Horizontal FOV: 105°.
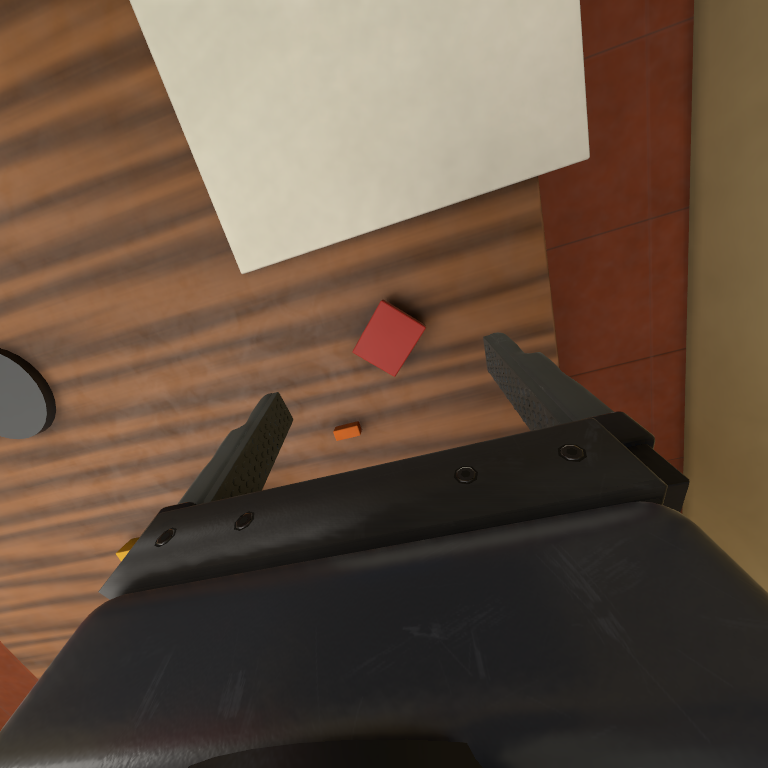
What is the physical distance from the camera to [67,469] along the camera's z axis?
0.457 m

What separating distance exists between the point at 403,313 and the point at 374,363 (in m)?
0.067

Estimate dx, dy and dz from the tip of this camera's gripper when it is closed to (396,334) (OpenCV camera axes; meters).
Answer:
(0.016, -0.055, 0.179)

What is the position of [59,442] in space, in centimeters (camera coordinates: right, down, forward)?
(-49.3, 8.9, 44.1)

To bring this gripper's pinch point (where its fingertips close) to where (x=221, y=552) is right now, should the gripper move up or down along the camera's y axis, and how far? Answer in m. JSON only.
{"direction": "down", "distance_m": 0.037}

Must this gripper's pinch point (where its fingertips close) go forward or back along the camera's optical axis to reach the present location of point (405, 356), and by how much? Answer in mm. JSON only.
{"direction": "forward", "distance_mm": 187}

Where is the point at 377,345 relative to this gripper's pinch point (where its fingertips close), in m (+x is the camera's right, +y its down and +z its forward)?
(-0.006, -0.043, 0.184)

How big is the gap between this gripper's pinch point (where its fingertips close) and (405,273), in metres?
0.230

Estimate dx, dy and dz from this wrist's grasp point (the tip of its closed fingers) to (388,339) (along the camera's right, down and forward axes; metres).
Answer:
(0.007, -0.050, 0.181)

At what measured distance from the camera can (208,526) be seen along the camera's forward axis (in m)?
0.068

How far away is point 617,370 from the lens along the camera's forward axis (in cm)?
111.8

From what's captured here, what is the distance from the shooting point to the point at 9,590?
55.2 cm

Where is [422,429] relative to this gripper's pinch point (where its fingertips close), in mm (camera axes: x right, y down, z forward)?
(55, 65, 251)

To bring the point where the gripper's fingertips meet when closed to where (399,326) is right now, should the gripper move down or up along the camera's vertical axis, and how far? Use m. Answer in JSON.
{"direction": "up", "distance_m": 0.064}

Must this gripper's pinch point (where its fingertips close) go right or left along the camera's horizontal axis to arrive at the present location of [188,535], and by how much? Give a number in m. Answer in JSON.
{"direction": "left", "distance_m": 0.044}

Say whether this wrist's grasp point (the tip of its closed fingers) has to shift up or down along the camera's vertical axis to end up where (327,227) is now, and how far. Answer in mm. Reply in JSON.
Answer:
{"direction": "up", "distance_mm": 176}

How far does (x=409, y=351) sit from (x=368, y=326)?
0.056 metres

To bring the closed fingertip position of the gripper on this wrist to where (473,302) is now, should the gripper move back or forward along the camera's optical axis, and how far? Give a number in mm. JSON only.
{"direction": "forward", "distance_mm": 195}

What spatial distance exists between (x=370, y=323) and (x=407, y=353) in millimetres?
55

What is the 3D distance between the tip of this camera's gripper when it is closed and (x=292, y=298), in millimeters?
254
